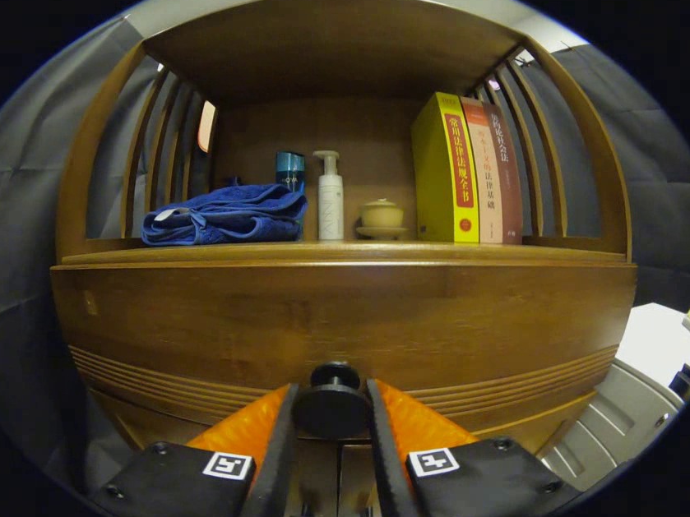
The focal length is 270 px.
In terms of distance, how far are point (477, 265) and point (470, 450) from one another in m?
0.117

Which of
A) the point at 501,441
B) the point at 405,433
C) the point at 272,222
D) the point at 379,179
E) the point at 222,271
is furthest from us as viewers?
the point at 379,179

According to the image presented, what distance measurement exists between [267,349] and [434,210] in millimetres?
365

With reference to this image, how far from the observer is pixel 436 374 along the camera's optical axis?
0.497 feet

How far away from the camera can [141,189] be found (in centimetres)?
30.3

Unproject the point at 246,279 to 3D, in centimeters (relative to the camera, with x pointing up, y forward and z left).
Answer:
(-1.3, 14.3, 5.5)

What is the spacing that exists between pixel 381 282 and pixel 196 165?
1.621 feet

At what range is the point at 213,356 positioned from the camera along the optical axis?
14.7 cm

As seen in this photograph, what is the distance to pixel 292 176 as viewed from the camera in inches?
17.67

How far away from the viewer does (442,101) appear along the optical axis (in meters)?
0.337

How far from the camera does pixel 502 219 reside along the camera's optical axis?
0.343 meters

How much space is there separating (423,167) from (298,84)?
33.5 cm

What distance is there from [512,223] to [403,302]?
0.307m

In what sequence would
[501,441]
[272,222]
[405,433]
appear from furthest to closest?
[272,222], [405,433], [501,441]

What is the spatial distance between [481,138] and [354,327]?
0.382 metres

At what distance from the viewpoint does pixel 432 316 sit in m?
0.148

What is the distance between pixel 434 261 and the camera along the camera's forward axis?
14.7cm

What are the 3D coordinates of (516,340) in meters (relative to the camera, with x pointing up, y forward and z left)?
(-0.061, 0.150, -0.119)

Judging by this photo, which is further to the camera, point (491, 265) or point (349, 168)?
point (349, 168)

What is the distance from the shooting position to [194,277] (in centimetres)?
14.3

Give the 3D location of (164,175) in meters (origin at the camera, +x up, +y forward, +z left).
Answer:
(0.166, 0.352, 0.292)

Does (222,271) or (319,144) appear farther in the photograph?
(319,144)

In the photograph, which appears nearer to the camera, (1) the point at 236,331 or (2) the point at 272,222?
(1) the point at 236,331
